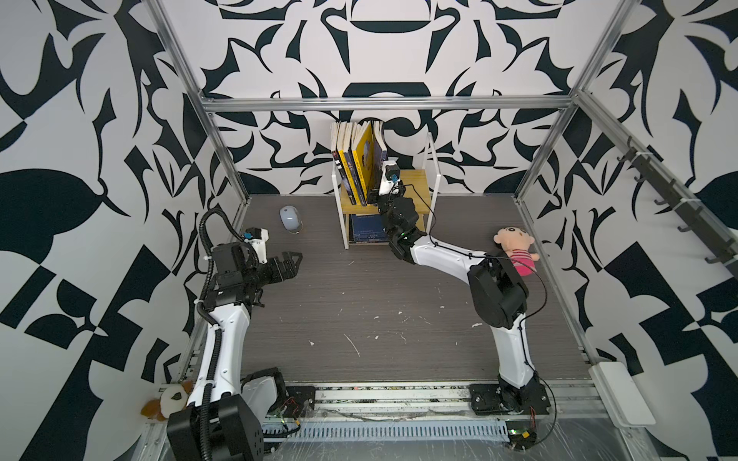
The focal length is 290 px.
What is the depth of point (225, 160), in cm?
110.5
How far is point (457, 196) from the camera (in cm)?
125.3
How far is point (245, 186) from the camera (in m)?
1.252
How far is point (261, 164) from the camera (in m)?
1.163
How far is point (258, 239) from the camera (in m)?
0.726
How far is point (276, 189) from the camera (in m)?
1.266
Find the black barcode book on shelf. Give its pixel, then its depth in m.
(337, 156), 0.783 m
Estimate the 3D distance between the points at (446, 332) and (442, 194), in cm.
61.6
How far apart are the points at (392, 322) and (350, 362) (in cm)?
16.8
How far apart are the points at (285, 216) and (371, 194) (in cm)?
42.6
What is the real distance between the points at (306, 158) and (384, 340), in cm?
73.2
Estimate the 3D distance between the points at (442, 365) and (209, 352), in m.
0.609
